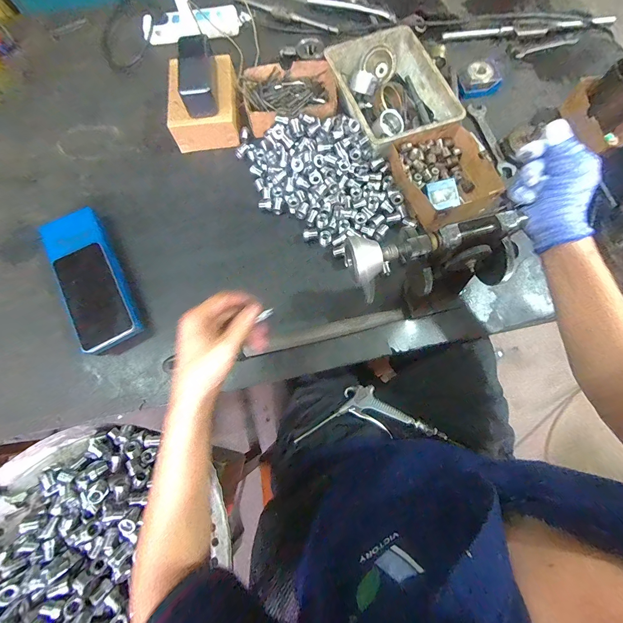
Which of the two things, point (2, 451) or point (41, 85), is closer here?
point (41, 85)

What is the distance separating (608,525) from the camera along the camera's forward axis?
6.36 inches

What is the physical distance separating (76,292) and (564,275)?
65.1cm

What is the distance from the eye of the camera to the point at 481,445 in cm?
48.6

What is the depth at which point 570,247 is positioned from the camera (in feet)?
1.142

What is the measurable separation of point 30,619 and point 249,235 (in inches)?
22.65

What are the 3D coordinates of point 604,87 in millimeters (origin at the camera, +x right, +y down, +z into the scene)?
(503, -385, 518)

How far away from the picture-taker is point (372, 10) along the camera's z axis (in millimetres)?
676

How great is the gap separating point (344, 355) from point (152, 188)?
0.478 meters

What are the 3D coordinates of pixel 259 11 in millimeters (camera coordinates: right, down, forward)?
(-120, -687, 692)

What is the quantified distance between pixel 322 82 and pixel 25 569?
0.935m

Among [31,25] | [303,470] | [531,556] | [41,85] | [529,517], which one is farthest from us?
[31,25]

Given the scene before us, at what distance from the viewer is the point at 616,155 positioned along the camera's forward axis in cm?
46.0

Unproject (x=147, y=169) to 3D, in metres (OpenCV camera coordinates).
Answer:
(-0.320, -0.277, 0.587)

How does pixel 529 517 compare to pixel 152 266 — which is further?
pixel 152 266

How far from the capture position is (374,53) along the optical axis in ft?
1.906

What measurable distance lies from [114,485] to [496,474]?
463 millimetres

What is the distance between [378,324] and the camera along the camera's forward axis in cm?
46.5

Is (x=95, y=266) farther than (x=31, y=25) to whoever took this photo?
No

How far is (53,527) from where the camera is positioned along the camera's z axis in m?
0.416

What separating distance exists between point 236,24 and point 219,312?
75.8cm

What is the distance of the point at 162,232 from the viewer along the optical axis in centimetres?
52.7

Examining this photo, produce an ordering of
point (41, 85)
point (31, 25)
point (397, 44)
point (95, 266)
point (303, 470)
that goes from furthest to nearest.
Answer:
point (31, 25) > point (41, 85) > point (397, 44) > point (303, 470) > point (95, 266)
